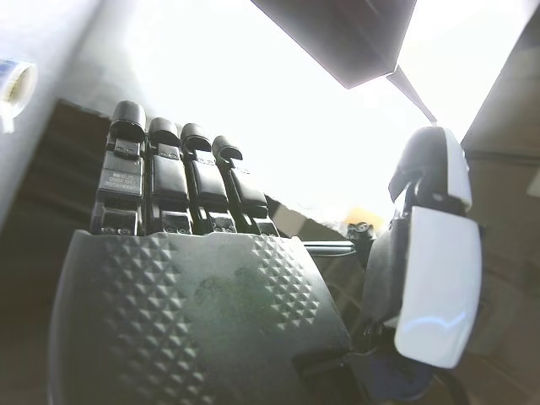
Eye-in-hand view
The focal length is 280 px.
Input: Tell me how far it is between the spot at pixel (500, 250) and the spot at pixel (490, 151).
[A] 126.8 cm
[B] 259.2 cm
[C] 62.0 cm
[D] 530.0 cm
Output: [C]
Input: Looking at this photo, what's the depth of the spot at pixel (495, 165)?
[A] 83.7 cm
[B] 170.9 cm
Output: [B]
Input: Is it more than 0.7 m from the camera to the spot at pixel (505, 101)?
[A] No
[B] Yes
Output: [B]
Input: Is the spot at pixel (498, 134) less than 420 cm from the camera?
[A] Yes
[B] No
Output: [A]
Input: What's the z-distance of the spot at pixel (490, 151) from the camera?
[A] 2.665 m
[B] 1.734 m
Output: [B]
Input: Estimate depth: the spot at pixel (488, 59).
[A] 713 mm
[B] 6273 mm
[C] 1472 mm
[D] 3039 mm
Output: [A]
